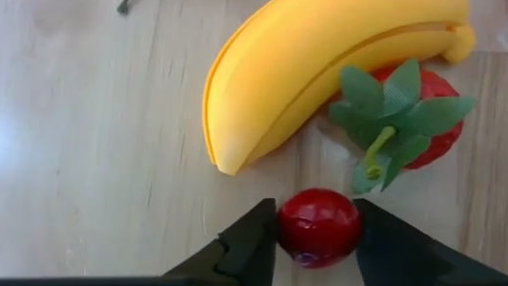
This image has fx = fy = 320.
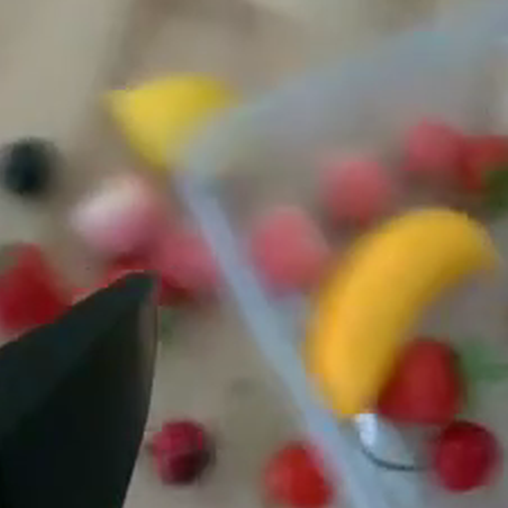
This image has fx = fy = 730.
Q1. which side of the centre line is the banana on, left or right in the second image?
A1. right

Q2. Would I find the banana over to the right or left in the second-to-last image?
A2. right

